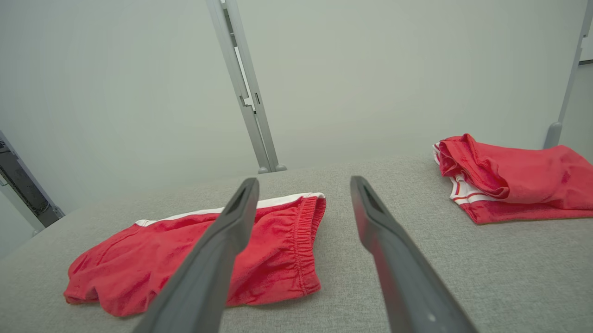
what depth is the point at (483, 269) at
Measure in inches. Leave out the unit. 8.3
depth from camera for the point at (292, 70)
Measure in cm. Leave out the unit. 68.8
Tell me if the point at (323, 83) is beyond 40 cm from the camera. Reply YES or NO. YES.
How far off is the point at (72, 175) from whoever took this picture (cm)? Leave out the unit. 92.0
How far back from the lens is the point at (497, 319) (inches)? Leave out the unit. 6.8
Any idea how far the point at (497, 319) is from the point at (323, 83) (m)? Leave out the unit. 0.650
